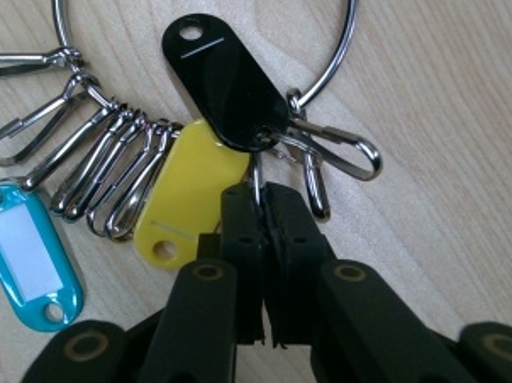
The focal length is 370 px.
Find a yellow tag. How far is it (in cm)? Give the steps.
Location: (195, 185)
Edges: (152, 263), (218, 143)
Apparent size = sqrt((218 - 152)**2 + (263 - 143)**2) = 137 px
Physical size ~ 4.0 cm
Distance from the camera = focal length * physical size / apparent size = 370 * 4.0 / 137 = 10.8 cm
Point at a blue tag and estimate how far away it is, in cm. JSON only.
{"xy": [26, 260], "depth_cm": 11.0}
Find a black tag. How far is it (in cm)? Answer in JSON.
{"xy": [224, 80], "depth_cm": 10.2}
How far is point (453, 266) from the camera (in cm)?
11.5
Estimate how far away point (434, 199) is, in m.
0.114
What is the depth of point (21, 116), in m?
0.110
